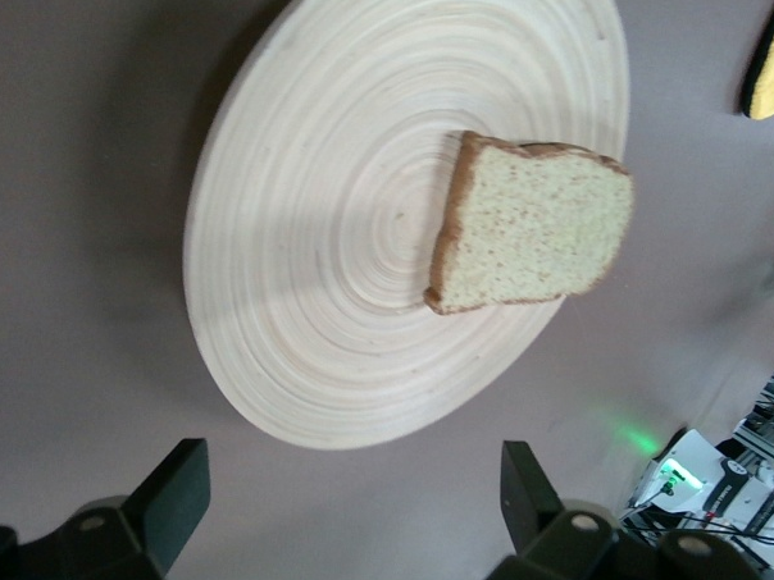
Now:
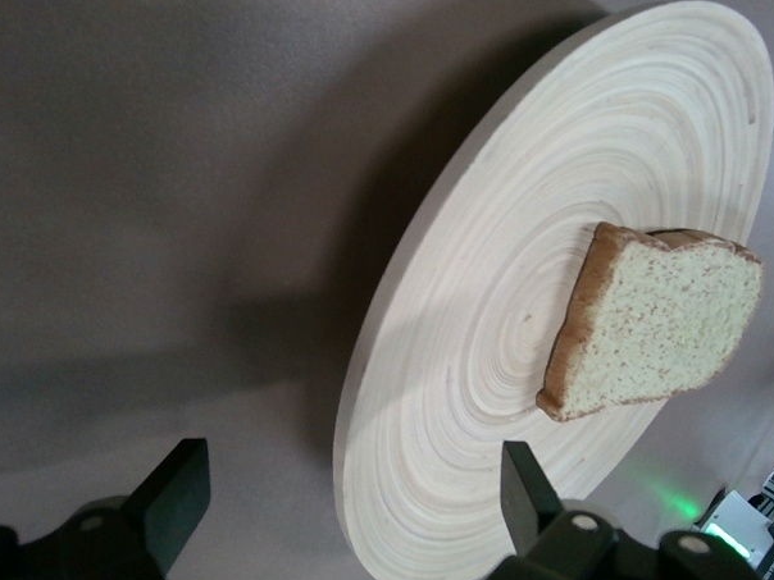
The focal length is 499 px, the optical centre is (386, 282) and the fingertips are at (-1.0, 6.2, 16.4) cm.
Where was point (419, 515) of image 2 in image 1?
[302, 382]
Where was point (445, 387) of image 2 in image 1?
[316, 270]
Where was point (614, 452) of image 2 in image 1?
[509, 352]
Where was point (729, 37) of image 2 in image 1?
out of view
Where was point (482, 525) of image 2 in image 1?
[373, 402]
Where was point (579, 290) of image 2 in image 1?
[452, 193]
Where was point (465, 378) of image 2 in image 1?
[339, 265]
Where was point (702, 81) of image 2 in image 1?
out of view
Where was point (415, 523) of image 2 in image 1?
[299, 388]
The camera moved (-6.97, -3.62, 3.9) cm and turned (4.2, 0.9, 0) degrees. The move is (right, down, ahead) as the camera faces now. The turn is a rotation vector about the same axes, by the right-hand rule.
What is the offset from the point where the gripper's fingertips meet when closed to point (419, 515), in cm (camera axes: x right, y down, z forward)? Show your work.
Match in image 1: (302, 382)
Lens distortion: small
With the camera's turn undone = (302, 382) rotated by (-4.2, -0.9, 0) degrees = (292, 421)
Shift in x = 292 - 419 = -127 px
Pixels from centre = 292 - 386 = -94 px
Depth = (focal length × move right - pixels from centre × move ahead) / shift = (499 × (-6.97) - (-94) × 3.9) / (-127) = (-3478.03 - (-366.6)) / (-127) = -3111.43 / (-127) = 24.5 cm
Right of the camera ≈ 1.7 cm
Down from the camera ≈ 11.6 cm
Offset = (right, down, depth) - fingertips = (1.7, 11.6, 24.5) - (-1.0, 6.2, 16.4) = (2.7, 5.4, 8.1) cm
Would closing now pinch that exact spot? no
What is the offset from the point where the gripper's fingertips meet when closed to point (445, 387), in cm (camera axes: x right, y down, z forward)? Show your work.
Match in image 1: (316, 270)
Lens distortion: small
With the camera's turn undone = (316, 270) rotated by (-4.2, -0.9, 0) degrees = (308, 307)
Shift in x = 308 - 445 = -137 px
Pixels from centre = 308 - 386 = -78 px
Depth = (focal length × move right - pixels from centre × move ahead) / shift = (499 × (-6.97) - (-78) × 3.9) / (-137) = (-3478.03 - (-304.2)) / (-137) = -3173.83 / (-137) = 23.2 cm
Right of the camera = (x - centre x) × depth / focal length = (445 - 386) × 23.2 / 499 = 2.7 cm
Down from the camera = (y - centre y) × depth / focal length = (387 - 282) × 23.2 / 499 = 4.9 cm
Offset = (right, down, depth) - fingertips = (2.7, 4.9, 23.2) - (-1.0, 6.2, 16.4) = (3.7, -1.3, 6.8) cm
Would closing now pinch that exact spot? no
